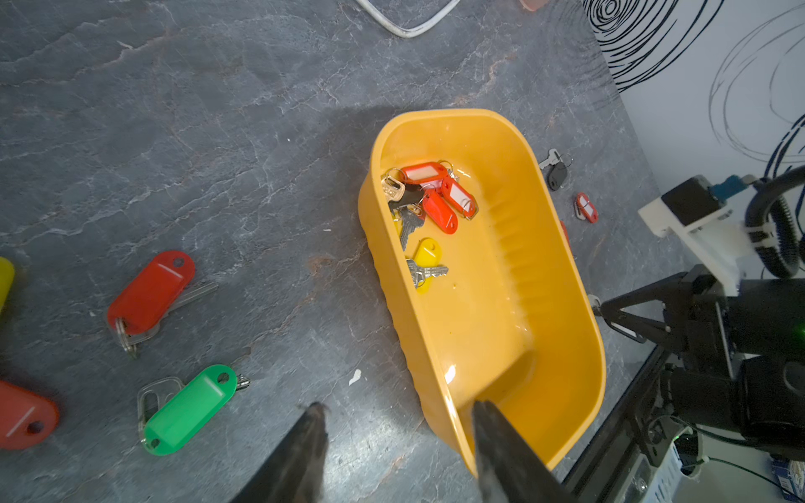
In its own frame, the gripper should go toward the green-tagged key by 4.8 in to the left and 2.3 in down.
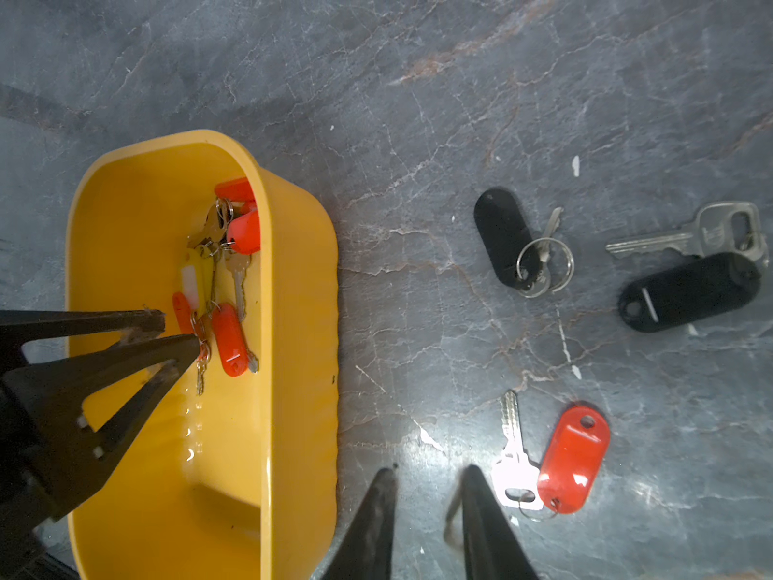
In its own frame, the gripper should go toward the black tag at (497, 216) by 1.3 in to the right and 1.8 in up.
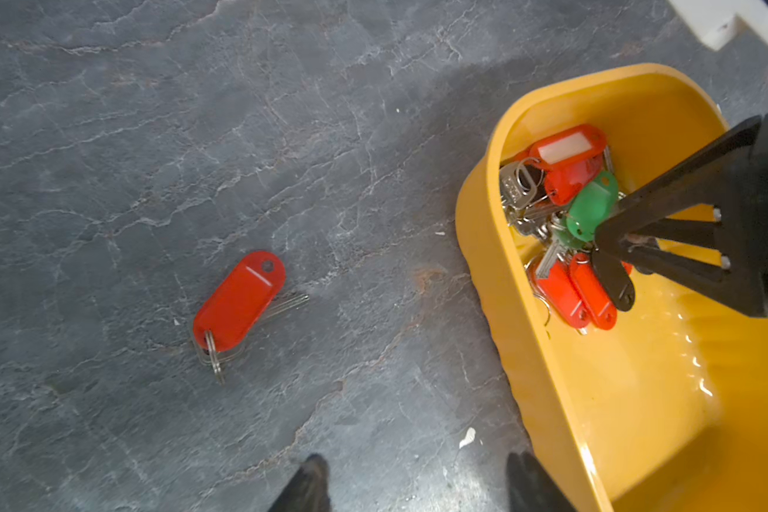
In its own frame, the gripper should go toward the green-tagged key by 4.3 in to the right and 0.1 in up.
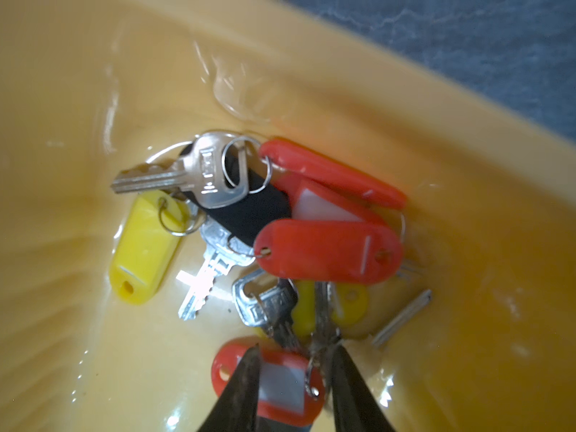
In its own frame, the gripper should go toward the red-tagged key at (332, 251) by 0.5 in to the right and 1.6 in up.
